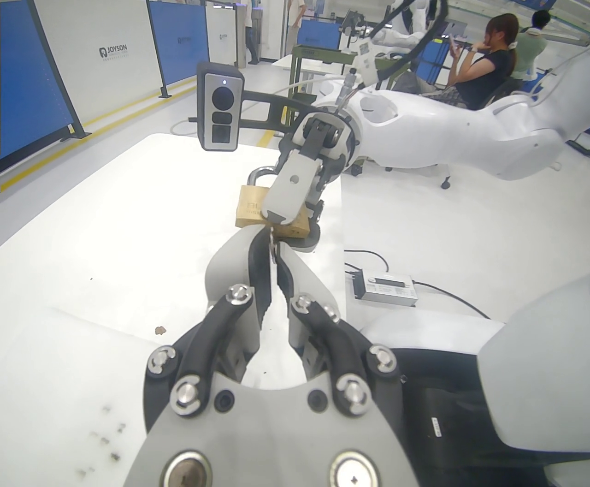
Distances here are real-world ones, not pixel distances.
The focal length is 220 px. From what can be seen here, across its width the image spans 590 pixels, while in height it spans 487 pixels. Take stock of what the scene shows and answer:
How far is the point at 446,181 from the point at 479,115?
1.953 meters

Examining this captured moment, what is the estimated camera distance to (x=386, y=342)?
570 millimetres

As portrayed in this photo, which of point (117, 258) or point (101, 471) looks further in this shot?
point (117, 258)

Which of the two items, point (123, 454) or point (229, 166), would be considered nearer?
point (123, 454)

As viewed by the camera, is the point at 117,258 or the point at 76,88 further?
the point at 76,88

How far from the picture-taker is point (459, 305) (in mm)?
1058

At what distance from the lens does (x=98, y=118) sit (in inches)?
84.44

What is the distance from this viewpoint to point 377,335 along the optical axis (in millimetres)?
586

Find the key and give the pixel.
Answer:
[273, 243]

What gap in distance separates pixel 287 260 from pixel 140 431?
0.245 meters

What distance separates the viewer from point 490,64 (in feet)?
4.258

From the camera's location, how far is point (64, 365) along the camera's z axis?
0.767 feet

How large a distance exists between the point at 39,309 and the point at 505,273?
1.958 metres

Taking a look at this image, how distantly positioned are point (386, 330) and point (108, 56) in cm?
327.4

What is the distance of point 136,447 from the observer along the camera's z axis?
0.639 ft

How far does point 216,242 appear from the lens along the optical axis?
38.9 cm

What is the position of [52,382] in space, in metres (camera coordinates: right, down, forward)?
(-0.253, 0.152, 0.220)

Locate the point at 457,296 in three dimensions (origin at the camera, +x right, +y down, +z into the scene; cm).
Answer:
(92.5, 26.0, 110.0)
